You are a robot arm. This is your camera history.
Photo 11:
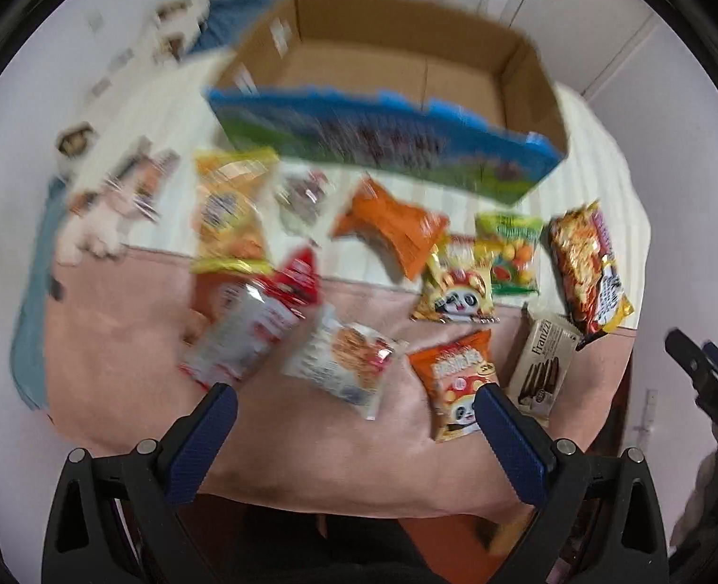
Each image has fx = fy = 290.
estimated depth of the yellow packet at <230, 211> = 299 mm.
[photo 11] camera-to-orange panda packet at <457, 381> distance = 270 mm.
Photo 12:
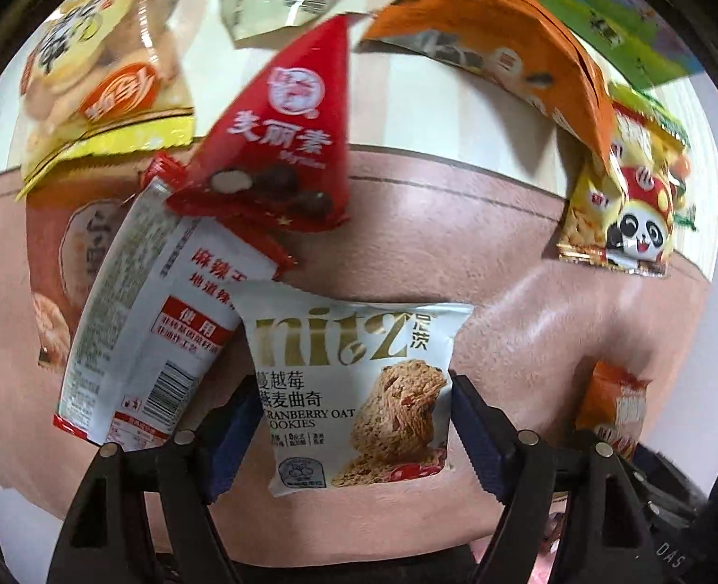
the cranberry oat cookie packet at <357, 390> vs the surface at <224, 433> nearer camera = The surface at <224, 433>.
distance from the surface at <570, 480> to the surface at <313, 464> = 88 mm.
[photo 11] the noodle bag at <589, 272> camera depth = 270 mm.
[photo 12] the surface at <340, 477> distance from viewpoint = 96 mm.
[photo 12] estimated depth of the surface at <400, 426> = 98 mm.
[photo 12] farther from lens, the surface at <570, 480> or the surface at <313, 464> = The surface at <313, 464>.
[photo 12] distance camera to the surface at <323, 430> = 93 mm.
